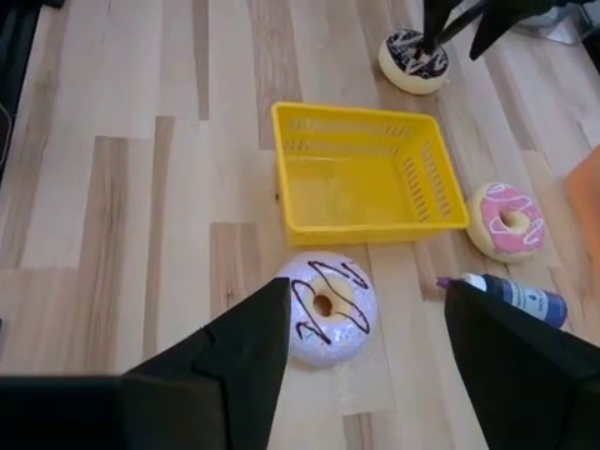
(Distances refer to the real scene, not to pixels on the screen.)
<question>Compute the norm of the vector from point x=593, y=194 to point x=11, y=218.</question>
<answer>54.4cm</answer>
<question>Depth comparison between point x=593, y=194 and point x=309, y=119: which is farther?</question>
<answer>Point x=593, y=194</answer>
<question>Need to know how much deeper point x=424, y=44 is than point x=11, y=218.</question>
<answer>13.9cm</answer>
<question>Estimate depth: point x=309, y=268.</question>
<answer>30.1cm</answer>
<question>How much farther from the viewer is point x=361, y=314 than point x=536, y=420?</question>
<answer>23.2cm</answer>
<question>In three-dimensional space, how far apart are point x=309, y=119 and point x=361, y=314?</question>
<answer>16.6cm</answer>
